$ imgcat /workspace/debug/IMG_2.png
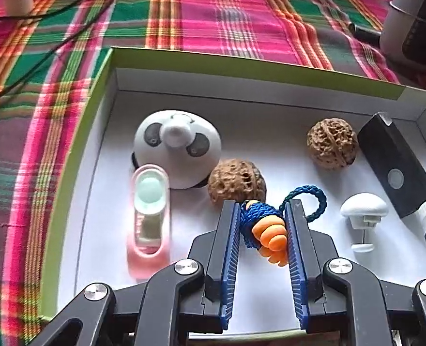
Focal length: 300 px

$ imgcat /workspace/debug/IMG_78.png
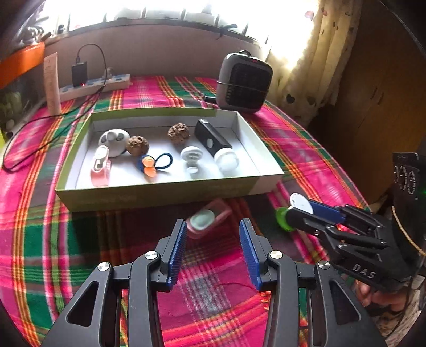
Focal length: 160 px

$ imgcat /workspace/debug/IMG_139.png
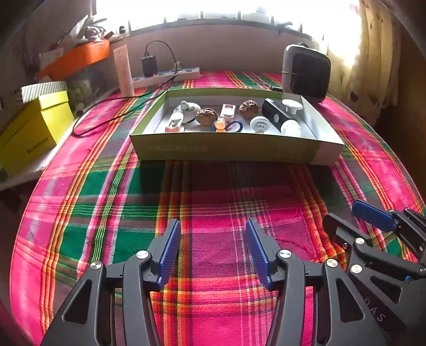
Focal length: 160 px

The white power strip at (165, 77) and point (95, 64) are 0.279 metres apart.
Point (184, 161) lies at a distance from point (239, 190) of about 0.068 metres.
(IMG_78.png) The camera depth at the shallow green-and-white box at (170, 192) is 0.142 metres.
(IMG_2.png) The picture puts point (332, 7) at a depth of 0.310 metres.
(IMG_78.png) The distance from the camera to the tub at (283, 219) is 0.163 metres.
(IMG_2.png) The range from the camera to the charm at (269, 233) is 0.110 metres.
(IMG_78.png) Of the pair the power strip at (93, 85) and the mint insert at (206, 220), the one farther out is the power strip.
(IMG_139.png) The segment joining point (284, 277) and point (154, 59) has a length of 0.565 metres.
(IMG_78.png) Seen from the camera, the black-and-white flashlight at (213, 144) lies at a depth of 0.212 metres.
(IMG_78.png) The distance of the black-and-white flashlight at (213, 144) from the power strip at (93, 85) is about 0.369 metres.
